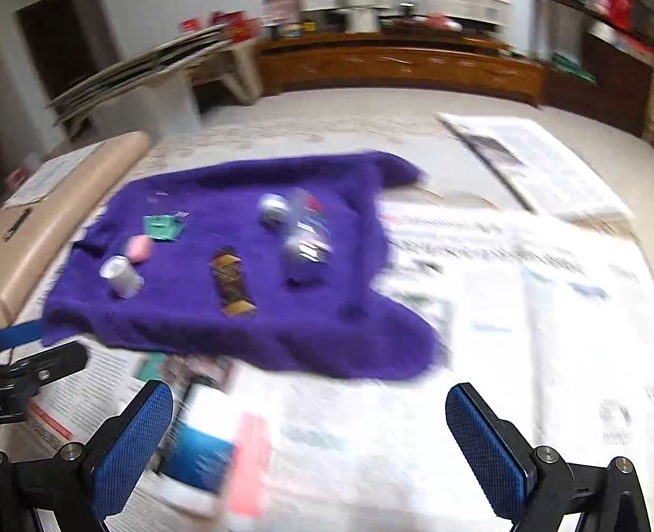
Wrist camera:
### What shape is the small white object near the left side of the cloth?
It is shaped like a short cylinder.

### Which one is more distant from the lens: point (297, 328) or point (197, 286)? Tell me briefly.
It's point (197, 286).

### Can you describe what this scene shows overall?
A purple cloth is spread over newspapers, with several small items lying on it, including a white cylinder, a pink object, a green clip-like item and a brown and gold wrapper. Two black gripper fingers with blue pads reach in from the bottom of the view. A curved wooden cabinet with drawers stands in the background.

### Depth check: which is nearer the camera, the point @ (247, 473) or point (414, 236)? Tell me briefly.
The point @ (247, 473) is closer.

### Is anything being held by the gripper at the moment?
No, it's empty.

